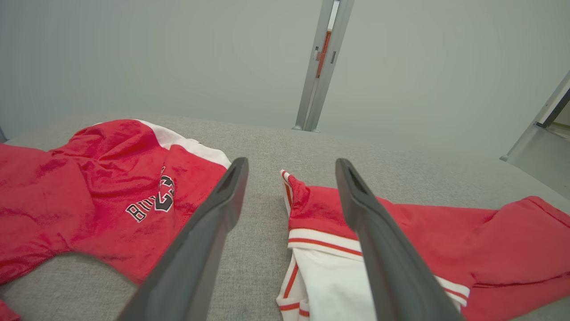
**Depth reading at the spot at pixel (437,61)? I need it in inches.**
Around 27.6 inches.

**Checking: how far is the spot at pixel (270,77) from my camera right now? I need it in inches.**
Around 27.0 inches.

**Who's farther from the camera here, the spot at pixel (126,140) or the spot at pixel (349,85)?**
The spot at pixel (349,85).

